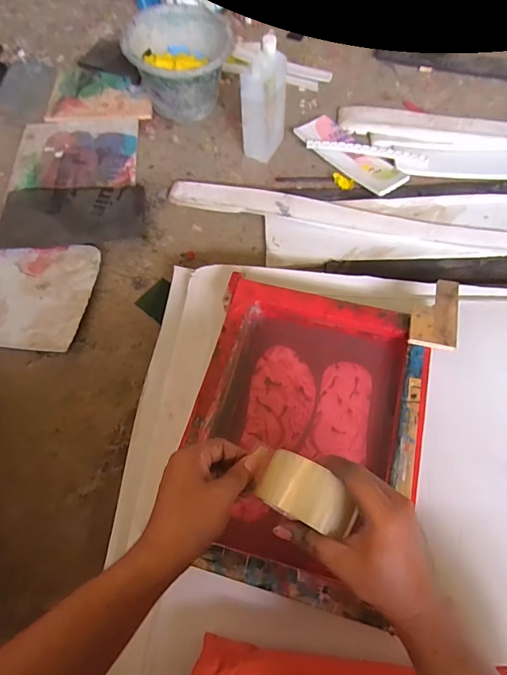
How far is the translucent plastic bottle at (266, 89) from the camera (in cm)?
88.4
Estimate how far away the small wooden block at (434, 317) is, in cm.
63.8
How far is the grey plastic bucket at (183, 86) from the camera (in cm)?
98.0
